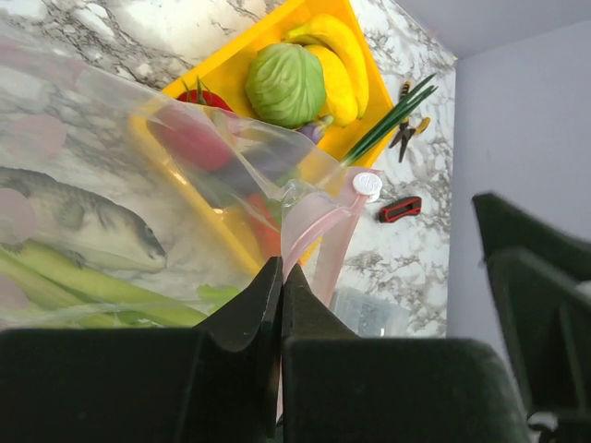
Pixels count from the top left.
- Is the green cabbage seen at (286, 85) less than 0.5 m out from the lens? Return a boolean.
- true
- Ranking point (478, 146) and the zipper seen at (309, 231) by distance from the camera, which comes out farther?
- Point (478, 146), I'd say.
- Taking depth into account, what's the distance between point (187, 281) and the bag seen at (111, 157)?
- I get 0.147 m.
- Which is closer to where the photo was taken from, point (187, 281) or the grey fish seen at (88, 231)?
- The grey fish seen at (88, 231) is closer.
